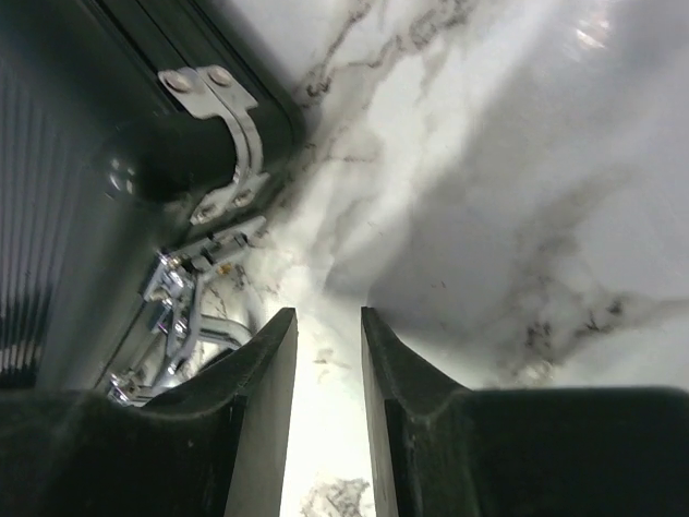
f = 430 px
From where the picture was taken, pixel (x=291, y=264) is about 16 centimetres away.
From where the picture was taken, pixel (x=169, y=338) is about 17 centimetres away.
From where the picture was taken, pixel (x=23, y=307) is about 17 centimetres away.
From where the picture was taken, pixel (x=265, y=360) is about 10 centimetres away.
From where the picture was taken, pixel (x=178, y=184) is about 9 centimetres away.
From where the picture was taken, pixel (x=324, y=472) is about 21 centimetres away.
